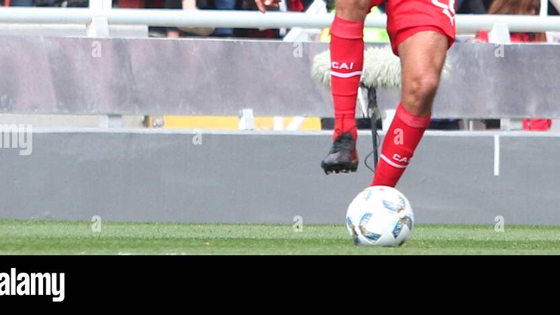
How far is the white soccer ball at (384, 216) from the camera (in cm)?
708.2
